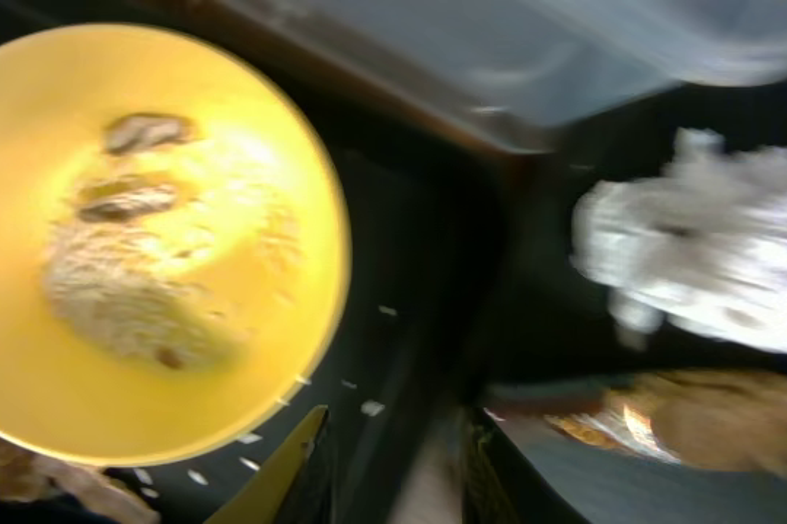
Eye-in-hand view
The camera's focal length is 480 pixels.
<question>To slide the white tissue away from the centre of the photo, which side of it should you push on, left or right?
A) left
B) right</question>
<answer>A)</answer>
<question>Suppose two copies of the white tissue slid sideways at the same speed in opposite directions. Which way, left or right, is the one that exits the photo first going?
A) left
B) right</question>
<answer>B)</answer>
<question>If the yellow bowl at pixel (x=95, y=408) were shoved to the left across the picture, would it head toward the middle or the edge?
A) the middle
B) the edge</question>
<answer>B)</answer>
